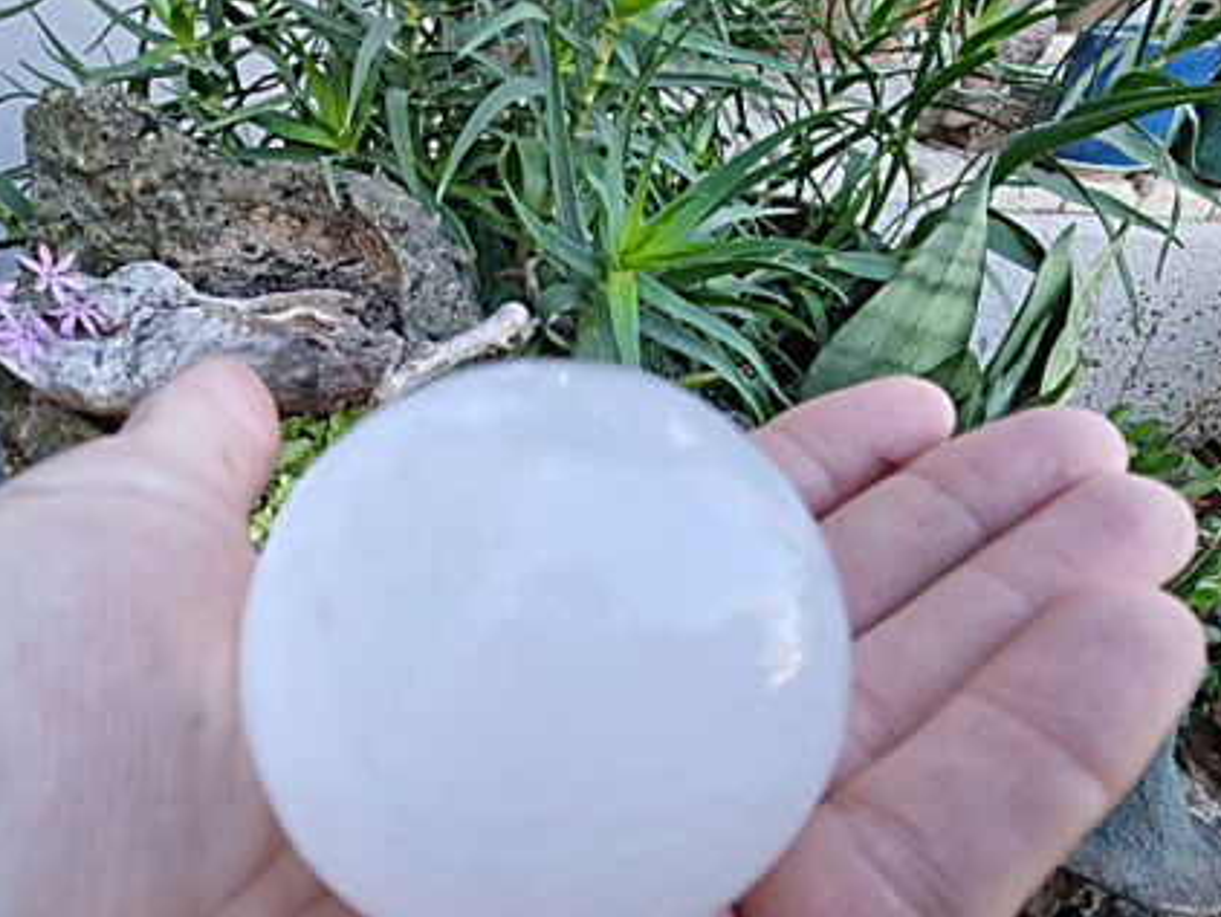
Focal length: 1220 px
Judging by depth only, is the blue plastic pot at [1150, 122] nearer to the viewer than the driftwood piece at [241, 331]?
no
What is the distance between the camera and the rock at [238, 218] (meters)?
approximately 0.607 m
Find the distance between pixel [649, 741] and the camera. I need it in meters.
approximately 0.329 m
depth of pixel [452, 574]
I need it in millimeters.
approximately 328 mm
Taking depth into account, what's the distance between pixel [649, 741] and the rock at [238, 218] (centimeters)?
approximately 40.1 cm
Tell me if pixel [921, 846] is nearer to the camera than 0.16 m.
no
